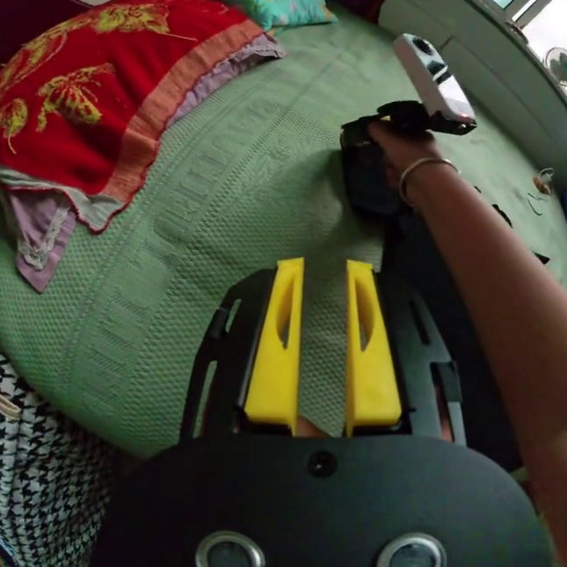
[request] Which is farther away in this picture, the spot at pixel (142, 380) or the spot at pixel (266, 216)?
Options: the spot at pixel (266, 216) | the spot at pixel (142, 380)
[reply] the spot at pixel (266, 216)
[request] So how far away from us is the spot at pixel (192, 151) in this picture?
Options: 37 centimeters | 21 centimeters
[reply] 37 centimeters
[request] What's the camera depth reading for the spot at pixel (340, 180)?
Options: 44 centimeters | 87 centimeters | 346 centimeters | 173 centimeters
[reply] 44 centimeters
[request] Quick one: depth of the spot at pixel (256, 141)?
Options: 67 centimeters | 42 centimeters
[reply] 42 centimeters
